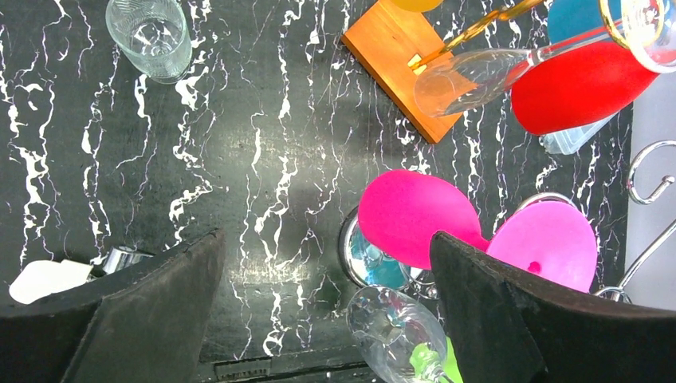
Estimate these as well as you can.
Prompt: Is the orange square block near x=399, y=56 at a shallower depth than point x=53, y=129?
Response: No

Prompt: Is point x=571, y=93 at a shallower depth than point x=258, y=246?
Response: Yes

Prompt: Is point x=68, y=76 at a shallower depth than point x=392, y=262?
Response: Yes

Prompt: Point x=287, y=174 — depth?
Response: 478 mm

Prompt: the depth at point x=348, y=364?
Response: 519 mm

